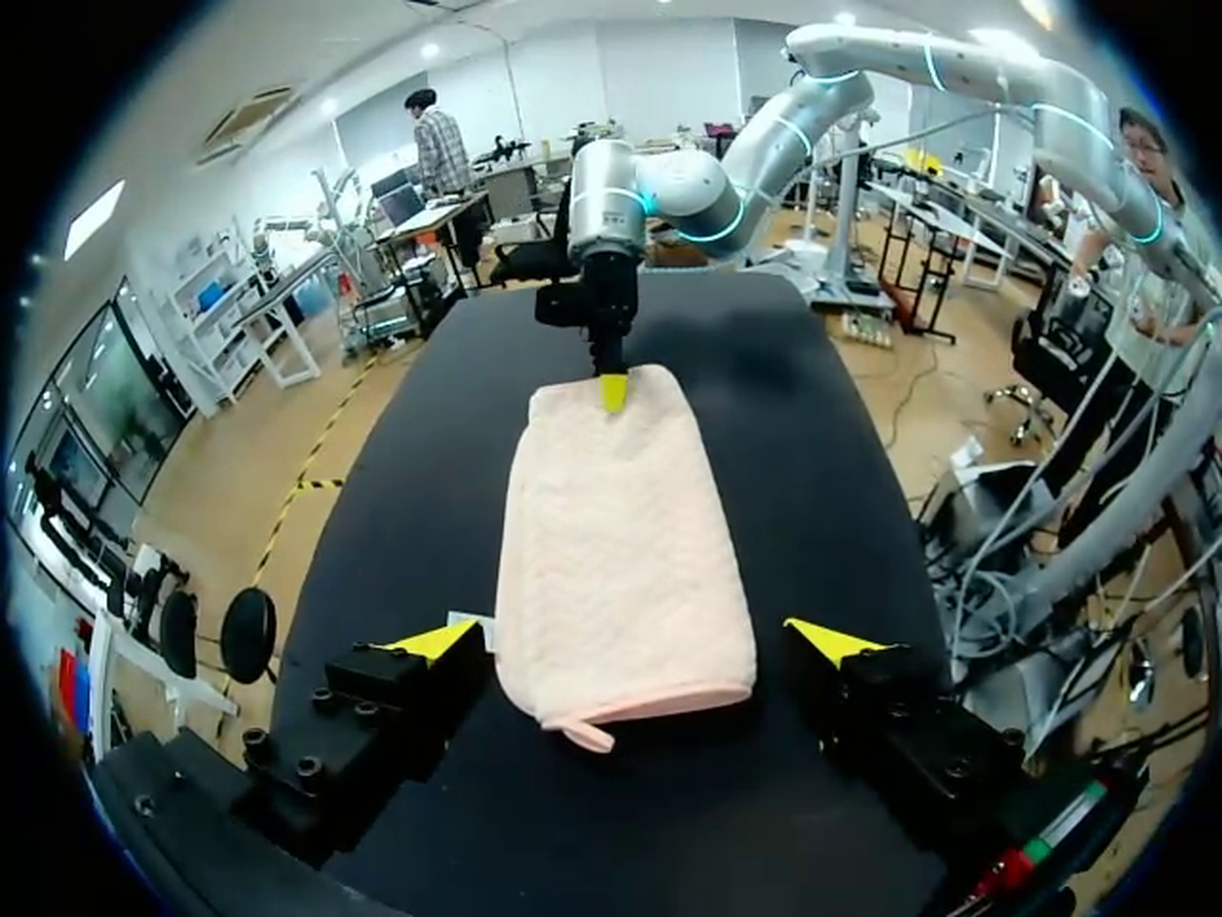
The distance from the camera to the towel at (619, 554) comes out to 331 millimetres.
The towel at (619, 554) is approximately 205 millimetres in width.
